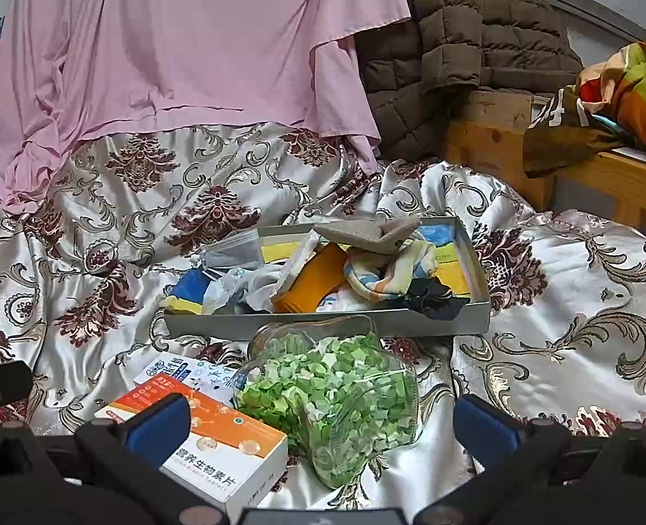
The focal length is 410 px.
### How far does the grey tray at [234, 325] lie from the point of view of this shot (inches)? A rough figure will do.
17 in.

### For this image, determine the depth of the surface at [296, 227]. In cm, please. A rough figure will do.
64 cm.

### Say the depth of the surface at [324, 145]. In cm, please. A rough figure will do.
87 cm.

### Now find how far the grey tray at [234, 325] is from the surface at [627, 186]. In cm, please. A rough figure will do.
52 cm.

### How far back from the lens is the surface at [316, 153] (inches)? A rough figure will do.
33 in.

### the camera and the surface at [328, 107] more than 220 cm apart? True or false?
False.

